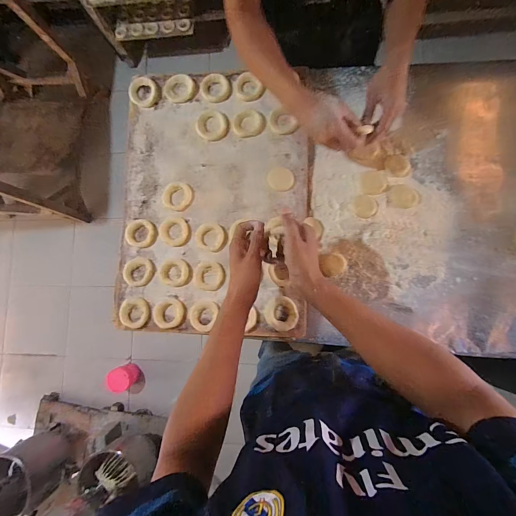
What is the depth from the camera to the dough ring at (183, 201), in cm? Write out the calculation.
Opposite edges: (161, 196), (194, 196)
Real span across the view ~ 7.6 cm
Span in the image = 194 - 161 = 33 px
Focal length ~ 290 px
Depth = focal length * real span / span in the image = 290 * 7.6 / 33 = 66.8 cm
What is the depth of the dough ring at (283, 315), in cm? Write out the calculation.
Opposite edges: (281, 295), (281, 332)
Real span across the view ~ 7.9 cm
Span in the image = 332 - 295 = 37 px
Depth = focal length * real span / span in the image = 290 * 7.9 / 37 = 61.9 cm
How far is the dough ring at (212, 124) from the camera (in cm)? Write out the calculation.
Opposite edges: (195, 127), (229, 127)
Real span across the view ~ 8.0 cm
Span in the image = 229 - 195 = 34 px
Depth = focal length * real span / span in the image = 290 * 8.0 / 34 = 68.2 cm
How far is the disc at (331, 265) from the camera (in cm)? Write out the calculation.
Opposite edges: (319, 265), (347, 265)
Real span across the view ~ 6.2 cm
Span in the image = 347 - 319 = 28 px
Depth = focal length * real span / span in the image = 290 * 6.2 / 28 = 64.2 cm
